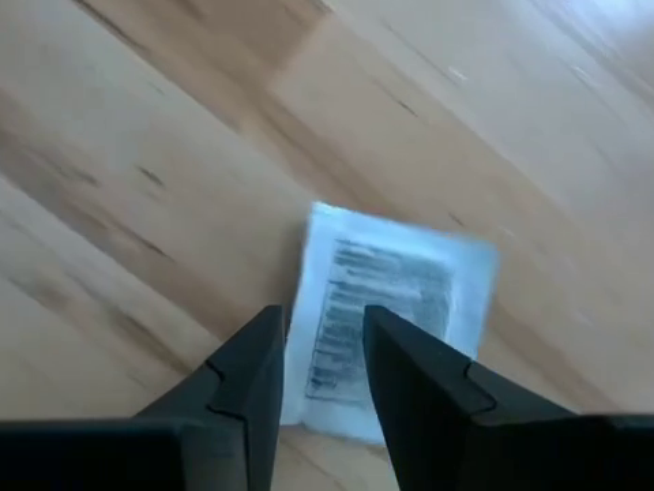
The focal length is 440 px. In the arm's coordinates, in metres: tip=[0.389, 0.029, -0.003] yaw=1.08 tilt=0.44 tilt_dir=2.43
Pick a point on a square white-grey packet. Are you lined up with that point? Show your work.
Square white-grey packet: pixel (402, 295)
Going straight down, the gripper lands at: (327, 318)
Offset right in the image ≈ 0.020 m
Offset up in the image ≈ 0.006 m
Image right, in the arm's axes = (cos(yaw), sin(yaw)) = (cos(1.08), sin(1.08)) = (0.471, 0.882)
Image up, in the arm's axes = (-sin(yaw), cos(yaw)) = (-0.882, 0.471)
Move = offset right × image right + offset up × image up = 0.020 × (0.471, 0.882) + 0.006 × (-0.882, 0.471) = (0.004, 0.020) m
New position = tip + move = (0.389, 0.029) + (0.004, 0.020) = (0.393, 0.049) m
Distance to move = √(0.004² + 0.020²) = 0.02040 m
Lined up (within 0.02 m)? 0.02040 ≥ 0.02, so no
